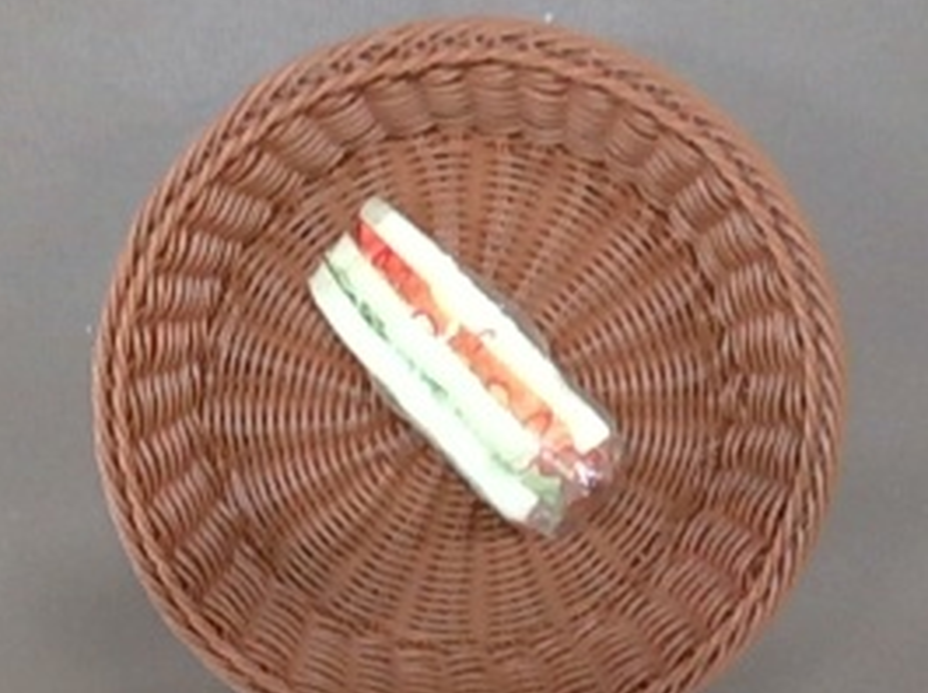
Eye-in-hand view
(1) If the camera wanted to lean toward the basket located at [225, 572], which way would it lean, right or left?
Solution: left
(2) For the sentence 'the basket located at [225, 572] is ___ than the sandwich located at [460, 369]', which word would give a correct statement, smaller or bigger?
Solution: bigger
